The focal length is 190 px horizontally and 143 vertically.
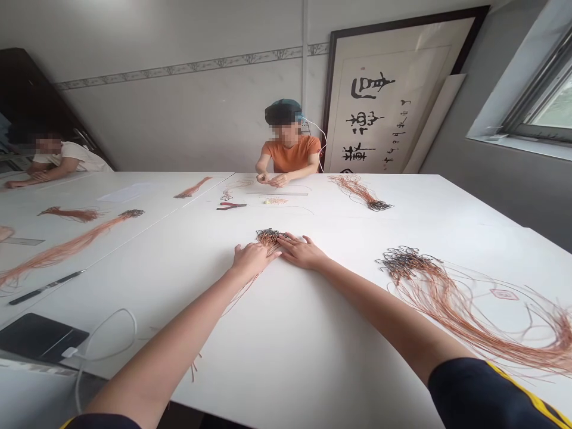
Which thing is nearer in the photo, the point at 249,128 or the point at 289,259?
the point at 289,259

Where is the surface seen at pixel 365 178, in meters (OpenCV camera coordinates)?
(0.444, -0.269, 1.080)

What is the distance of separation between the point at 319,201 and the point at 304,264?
1.474ft

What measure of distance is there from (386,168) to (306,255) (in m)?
1.891

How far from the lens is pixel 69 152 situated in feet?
4.705

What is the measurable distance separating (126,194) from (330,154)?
1.753 metres

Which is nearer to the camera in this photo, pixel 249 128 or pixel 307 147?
pixel 307 147

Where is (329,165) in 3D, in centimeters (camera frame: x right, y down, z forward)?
(45.9, -68.8, 202.5)

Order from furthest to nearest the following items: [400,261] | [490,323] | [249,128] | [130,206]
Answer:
[249,128] → [130,206] → [400,261] → [490,323]

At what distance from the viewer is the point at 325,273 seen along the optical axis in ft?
1.410

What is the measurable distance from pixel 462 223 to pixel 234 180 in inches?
41.62

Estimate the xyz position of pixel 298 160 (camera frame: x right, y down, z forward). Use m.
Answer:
(0.073, -0.444, 1.162)

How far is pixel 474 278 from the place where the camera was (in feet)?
1.480

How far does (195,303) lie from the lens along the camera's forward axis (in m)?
0.317

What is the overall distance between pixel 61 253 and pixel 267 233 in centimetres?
68.1

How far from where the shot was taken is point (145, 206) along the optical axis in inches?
33.10

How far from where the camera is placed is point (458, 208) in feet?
2.397

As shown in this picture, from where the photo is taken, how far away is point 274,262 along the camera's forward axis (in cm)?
48.3

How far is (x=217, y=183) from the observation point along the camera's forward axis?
108.9cm

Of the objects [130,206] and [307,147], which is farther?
[307,147]

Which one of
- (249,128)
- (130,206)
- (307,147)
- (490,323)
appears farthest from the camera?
(249,128)

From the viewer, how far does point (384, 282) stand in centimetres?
43.9

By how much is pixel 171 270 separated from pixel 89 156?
2.011 meters
